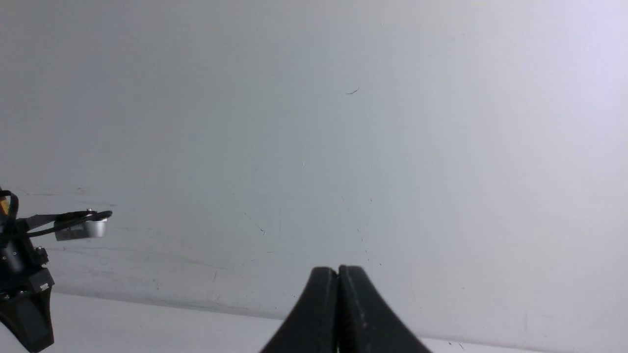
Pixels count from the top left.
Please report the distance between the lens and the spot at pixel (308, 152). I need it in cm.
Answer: 63.7
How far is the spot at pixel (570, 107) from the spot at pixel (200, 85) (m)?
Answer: 0.505
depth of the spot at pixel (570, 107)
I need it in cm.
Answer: 60.4
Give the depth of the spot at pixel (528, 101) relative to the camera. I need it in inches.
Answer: 23.8
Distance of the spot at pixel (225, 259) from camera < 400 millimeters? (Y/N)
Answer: N
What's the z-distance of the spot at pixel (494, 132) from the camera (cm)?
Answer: 61.8
